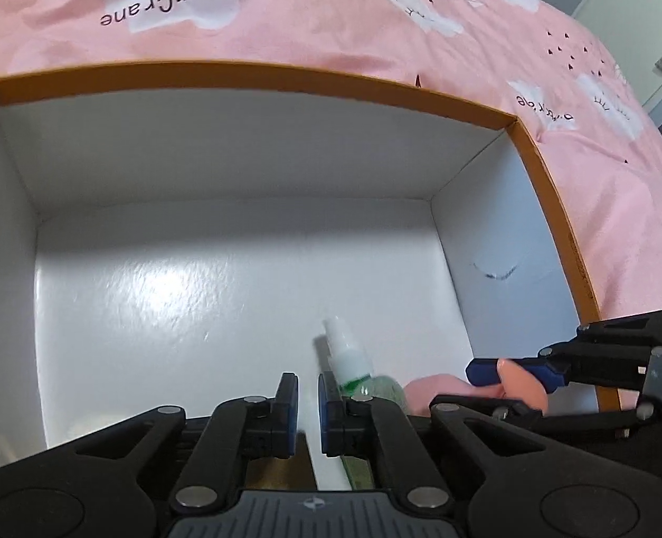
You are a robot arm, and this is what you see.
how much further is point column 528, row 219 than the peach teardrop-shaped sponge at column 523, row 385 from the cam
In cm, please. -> Something like 6.9 cm.
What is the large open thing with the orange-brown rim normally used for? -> Holding or storing things
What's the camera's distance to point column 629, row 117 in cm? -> About 66.4 cm.
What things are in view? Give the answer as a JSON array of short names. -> ["white box with orange-brown rim", "green bottle with white top", "soft pink-peach object", "black gripper jaws", "pink printed fabric"]
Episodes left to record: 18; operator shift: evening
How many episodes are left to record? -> 18 episodes
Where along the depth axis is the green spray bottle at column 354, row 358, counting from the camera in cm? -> Maybe 20.6 cm.
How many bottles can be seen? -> One bottle
